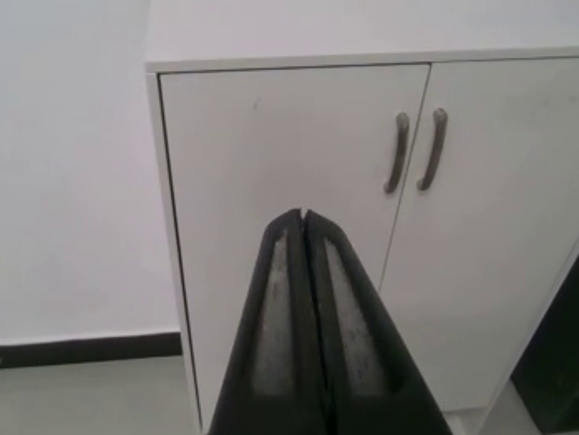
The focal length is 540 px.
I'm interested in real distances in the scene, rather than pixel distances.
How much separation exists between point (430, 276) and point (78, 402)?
0.741m

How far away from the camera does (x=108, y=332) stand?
1070mm

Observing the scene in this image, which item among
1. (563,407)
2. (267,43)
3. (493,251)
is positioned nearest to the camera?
(267,43)

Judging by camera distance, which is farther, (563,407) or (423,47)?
(563,407)

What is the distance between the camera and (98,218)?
2.905 ft

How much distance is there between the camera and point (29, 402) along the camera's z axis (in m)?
1.024

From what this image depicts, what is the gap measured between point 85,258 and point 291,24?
1.971 ft

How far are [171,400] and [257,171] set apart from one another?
685mm

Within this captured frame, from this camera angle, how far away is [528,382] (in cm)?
107.0

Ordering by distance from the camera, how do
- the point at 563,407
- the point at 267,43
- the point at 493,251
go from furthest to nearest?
the point at 563,407 > the point at 493,251 > the point at 267,43

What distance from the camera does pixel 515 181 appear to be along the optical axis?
61.4 centimetres

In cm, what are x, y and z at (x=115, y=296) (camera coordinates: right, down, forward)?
(-33.0, 14.9, 100.8)

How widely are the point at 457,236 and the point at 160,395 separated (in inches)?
27.12

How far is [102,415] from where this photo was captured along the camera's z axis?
101.7 cm

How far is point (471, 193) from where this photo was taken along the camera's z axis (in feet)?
2.020

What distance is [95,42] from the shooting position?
2.337 ft

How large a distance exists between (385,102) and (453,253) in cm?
24.2

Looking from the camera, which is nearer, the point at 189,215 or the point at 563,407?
the point at 189,215

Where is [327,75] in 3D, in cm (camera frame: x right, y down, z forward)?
(3.3, -12.4, 48.9)

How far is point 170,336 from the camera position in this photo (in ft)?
3.548

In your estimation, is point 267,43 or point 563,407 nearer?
point 267,43

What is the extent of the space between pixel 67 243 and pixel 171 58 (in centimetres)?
56.6

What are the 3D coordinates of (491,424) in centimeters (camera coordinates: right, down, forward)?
(39.8, 40.7, 106.9)
